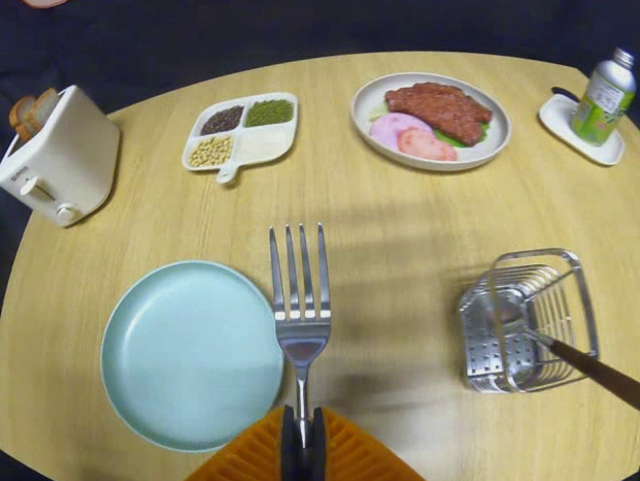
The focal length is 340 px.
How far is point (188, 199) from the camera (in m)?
0.43
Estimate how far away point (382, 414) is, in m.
0.27
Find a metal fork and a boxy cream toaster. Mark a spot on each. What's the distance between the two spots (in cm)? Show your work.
Metal fork: pixel (303, 319), depth ≈ 15.4 cm
Boxy cream toaster: pixel (56, 166), depth ≈ 34.3 cm
Difference in the image plane ≈ 38.8 cm
Depth difference = 34.3 − 15.4 = 18.9 cm
Distance = √(difference in the image plane² + depth difference²) = √(38.8² + 18.9²) = 43.2 cm
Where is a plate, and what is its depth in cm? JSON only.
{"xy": [189, 347], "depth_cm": 32.7}
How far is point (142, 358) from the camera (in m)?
0.33
